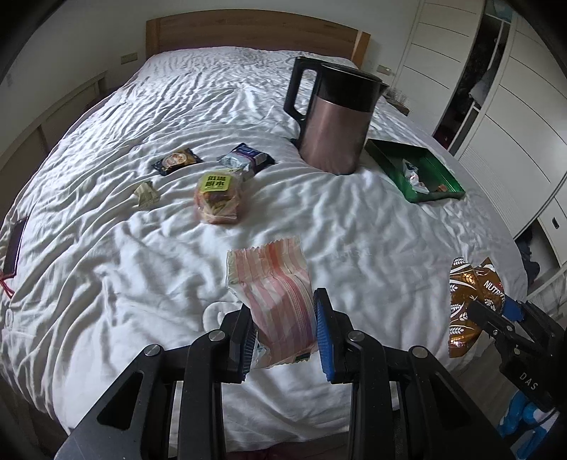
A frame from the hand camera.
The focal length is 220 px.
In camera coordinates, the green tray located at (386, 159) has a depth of 0.480 m.
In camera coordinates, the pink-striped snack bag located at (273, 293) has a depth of 0.099 m.
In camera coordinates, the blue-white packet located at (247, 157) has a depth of 0.373 m.
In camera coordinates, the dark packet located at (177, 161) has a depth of 0.366 m.
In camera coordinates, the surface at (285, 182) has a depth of 0.380 m.
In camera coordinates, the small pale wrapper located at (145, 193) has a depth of 0.303 m.
